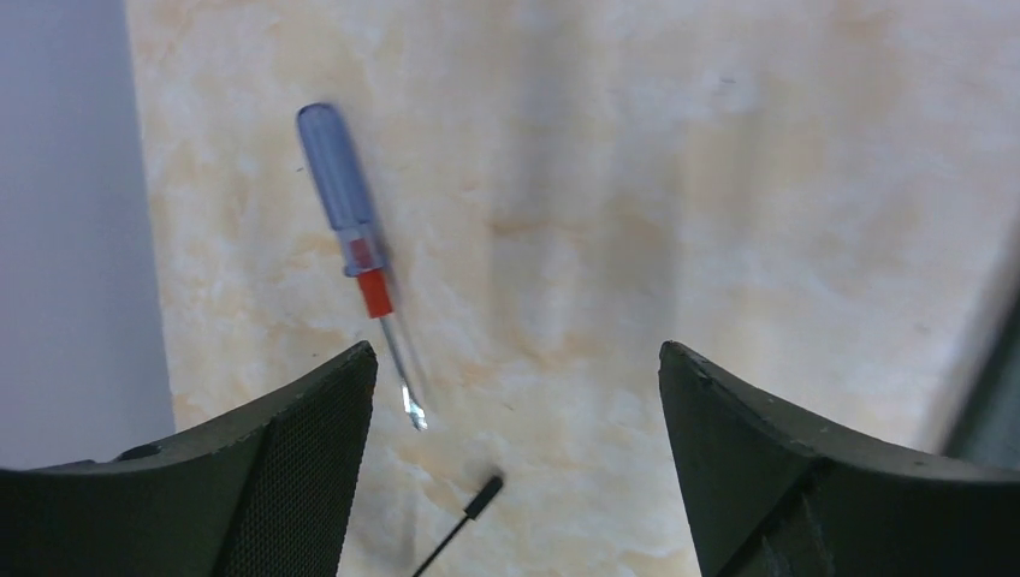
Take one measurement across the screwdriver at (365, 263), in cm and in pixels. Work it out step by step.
Real size ≈ 16.7 cm
Edge pixels: (313, 103), (419, 429)
Apparent size = √((419 - 313)² + (429 - 103)²) = 343 px
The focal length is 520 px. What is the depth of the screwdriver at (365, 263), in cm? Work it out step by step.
Distance from the camera = focal length · real size / apparent size = 520 · 16.7 / 343 = 25.3 cm
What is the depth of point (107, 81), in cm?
31.5
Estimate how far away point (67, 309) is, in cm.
32.7
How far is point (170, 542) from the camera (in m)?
0.062
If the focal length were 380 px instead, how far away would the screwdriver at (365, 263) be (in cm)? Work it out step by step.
Distance from the camera = focal length · real size / apparent size = 380 · 16.7 / 343 = 18.5 cm
